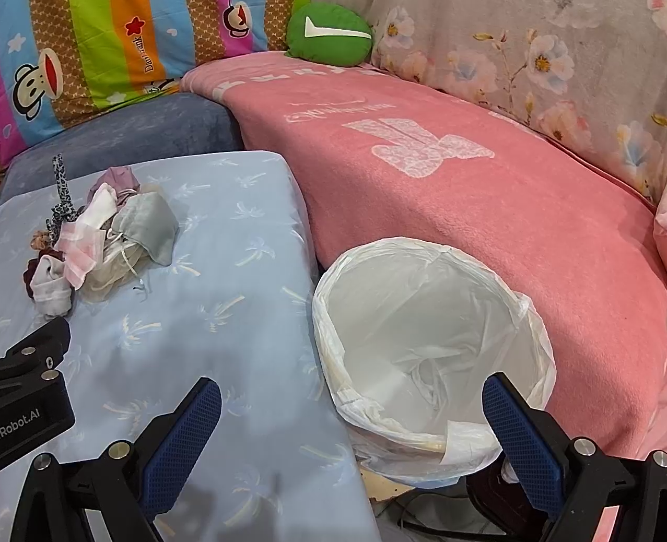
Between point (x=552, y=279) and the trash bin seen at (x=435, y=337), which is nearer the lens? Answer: point (x=552, y=279)
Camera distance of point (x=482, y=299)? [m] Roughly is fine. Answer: 0.38 m
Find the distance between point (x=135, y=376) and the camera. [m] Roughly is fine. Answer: 0.24 m
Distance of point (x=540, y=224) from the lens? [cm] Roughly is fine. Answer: 41 cm
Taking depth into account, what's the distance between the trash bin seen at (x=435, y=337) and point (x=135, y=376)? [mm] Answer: 395 mm
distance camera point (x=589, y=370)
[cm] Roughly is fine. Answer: 27 cm
